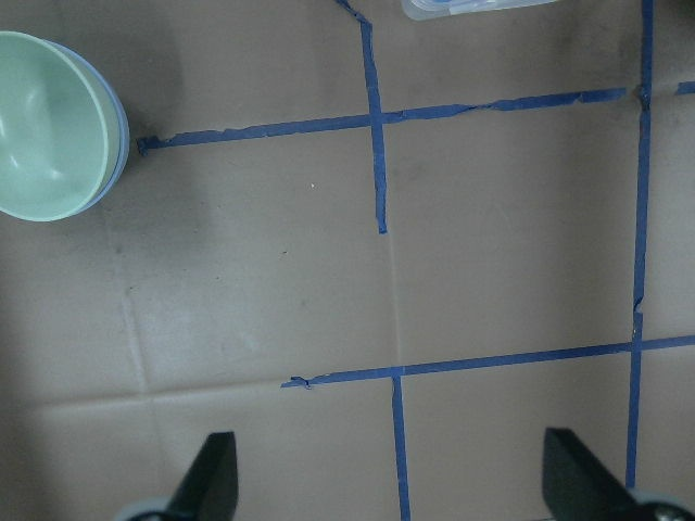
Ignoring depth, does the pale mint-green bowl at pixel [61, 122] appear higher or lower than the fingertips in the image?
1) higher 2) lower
1) higher
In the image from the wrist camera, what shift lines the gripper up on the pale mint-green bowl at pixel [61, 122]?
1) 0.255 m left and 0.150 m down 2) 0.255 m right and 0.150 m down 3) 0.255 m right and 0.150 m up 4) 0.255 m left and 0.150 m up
4) 0.255 m left and 0.150 m up
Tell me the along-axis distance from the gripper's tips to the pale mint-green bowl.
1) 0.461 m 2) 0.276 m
2) 0.276 m
